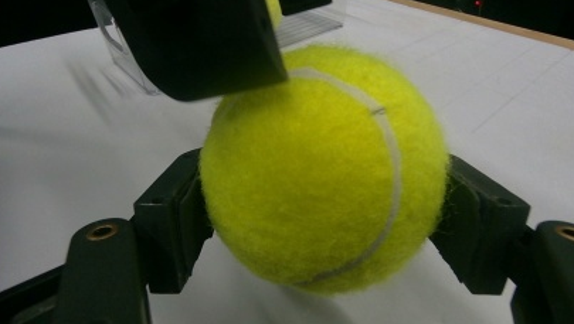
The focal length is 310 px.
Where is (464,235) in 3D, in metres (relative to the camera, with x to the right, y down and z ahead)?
(0.041, 0.017, 0.070)

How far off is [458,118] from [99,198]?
249 millimetres

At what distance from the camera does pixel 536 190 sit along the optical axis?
0.18m

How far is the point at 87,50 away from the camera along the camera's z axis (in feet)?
1.05

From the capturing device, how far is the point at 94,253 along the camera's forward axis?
5.7 cm

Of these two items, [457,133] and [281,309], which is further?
[457,133]

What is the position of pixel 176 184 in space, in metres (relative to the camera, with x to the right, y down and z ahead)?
(-0.027, 0.005, 0.075)

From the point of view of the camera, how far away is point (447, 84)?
0.27 m

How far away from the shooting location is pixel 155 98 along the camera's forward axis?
0.25 meters

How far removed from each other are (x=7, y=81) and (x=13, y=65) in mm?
32

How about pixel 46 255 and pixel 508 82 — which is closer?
pixel 46 255

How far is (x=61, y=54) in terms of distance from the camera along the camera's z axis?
1.025 ft

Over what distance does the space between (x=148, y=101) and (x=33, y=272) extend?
0.480 ft

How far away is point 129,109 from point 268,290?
18.3 cm

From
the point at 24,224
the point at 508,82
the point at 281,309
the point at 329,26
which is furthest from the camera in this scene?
the point at 329,26

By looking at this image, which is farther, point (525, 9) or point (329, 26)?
point (525, 9)

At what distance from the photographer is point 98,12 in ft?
0.85

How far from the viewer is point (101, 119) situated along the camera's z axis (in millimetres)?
231

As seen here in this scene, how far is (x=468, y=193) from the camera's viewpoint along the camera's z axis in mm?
70

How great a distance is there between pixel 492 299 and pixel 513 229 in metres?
0.09

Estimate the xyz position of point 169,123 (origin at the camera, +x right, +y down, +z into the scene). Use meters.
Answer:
(-0.086, -0.028, 0.227)

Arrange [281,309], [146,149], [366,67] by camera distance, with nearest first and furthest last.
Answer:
[366,67]
[281,309]
[146,149]
